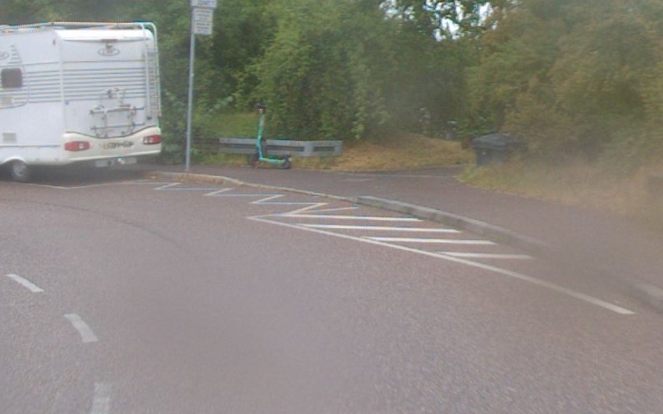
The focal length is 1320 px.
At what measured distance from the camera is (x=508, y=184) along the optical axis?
67.1 ft

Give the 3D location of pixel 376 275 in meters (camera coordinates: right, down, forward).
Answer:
(0.42, 0.61, 12.45)

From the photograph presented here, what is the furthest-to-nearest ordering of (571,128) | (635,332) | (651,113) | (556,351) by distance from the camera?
1. (571,128)
2. (651,113)
3. (635,332)
4. (556,351)

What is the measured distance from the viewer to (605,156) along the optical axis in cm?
2104

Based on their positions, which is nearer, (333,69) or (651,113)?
(651,113)

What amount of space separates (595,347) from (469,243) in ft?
20.4

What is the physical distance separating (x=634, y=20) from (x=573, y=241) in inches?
198

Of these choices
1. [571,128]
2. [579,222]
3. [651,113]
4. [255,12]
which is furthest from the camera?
[255,12]

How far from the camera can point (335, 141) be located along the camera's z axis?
88.2 feet

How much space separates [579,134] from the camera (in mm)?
19478

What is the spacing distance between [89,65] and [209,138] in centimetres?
375

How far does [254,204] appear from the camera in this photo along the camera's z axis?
20931 mm

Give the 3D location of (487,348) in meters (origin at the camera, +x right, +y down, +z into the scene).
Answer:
(1.01, 0.87, 8.53)

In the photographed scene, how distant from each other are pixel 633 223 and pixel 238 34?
1835cm

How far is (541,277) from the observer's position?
11.9m

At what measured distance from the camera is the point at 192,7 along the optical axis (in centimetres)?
2613

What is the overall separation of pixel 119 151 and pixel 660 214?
13.6m

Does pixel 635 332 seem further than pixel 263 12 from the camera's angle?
No

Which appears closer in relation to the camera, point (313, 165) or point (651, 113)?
point (651, 113)

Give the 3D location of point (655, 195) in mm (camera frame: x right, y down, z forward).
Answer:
(3837, -116, 15477)

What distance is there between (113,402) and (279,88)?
2088 centimetres

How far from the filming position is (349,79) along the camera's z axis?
28.1m

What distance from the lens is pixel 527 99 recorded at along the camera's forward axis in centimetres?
1981
